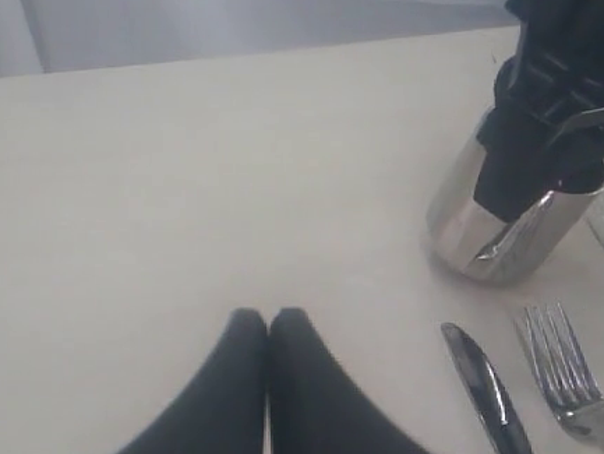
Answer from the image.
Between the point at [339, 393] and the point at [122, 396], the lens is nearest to the point at [339, 393].
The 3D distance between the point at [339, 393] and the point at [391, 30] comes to 34.2 inches.
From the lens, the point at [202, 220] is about 18.1 inches away.
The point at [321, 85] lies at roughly 24.1 inches from the camera.
